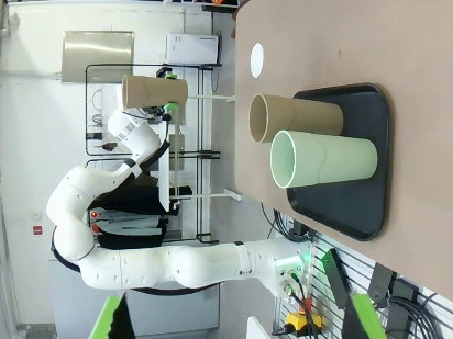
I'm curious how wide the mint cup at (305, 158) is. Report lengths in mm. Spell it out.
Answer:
Seventy-two millimetres
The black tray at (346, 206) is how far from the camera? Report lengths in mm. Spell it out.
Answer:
Six hundred ninety-four millimetres
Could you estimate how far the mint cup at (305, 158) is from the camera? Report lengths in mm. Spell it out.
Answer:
Five hundred fifty millimetres
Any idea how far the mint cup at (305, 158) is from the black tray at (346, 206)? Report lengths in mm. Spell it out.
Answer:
One hundred ninety-nine millimetres
